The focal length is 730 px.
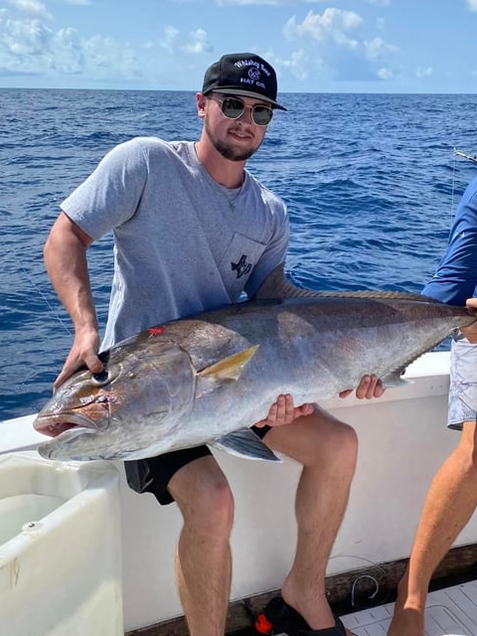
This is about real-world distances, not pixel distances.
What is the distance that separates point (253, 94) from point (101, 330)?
10.6ft

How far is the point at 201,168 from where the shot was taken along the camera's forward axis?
7.85ft

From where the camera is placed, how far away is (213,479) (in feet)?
6.66

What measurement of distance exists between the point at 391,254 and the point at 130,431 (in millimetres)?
6977

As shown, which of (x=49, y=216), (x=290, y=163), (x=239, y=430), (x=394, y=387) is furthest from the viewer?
(x=290, y=163)

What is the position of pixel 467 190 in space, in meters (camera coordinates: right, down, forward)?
(0.90, -0.50, 2.78)

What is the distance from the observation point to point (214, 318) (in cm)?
214

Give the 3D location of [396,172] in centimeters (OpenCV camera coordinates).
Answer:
(314, -290, 1413)

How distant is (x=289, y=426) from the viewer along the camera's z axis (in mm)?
2325

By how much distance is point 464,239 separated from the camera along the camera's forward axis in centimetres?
262

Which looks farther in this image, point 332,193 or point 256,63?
point 332,193

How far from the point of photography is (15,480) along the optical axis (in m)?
1.85

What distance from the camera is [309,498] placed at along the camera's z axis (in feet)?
7.64

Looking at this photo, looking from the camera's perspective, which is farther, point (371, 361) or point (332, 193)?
point (332, 193)

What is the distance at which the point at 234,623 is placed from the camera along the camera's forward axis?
2594 mm

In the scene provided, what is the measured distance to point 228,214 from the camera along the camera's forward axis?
2398 mm

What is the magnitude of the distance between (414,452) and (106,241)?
314 inches

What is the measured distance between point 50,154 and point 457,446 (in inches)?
646

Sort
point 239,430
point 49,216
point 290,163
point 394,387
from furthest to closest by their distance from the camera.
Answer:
point 290,163, point 49,216, point 394,387, point 239,430

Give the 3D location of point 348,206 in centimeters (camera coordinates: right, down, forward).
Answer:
(172, -175, 1118)

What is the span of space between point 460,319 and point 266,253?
0.70m

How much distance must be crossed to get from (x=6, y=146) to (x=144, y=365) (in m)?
19.3

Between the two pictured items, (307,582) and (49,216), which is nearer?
(307,582)
